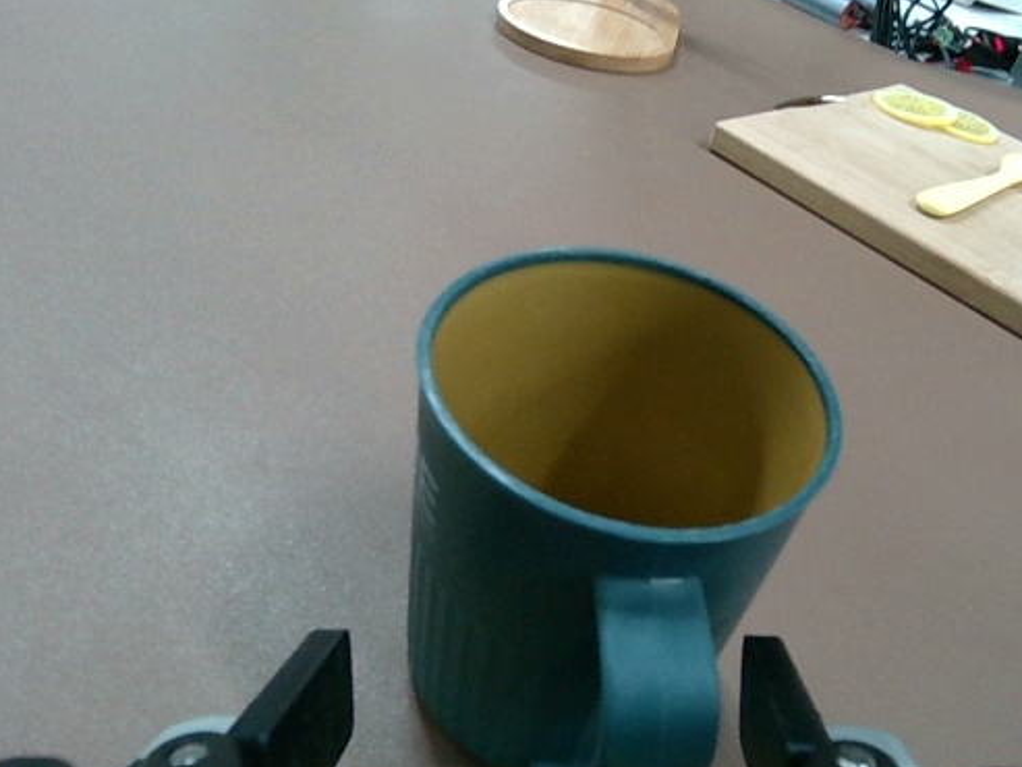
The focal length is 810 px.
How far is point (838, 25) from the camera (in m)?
0.844
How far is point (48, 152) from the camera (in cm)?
34.3
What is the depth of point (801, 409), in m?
0.167
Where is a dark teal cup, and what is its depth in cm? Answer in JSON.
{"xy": [629, 430], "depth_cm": 21.2}
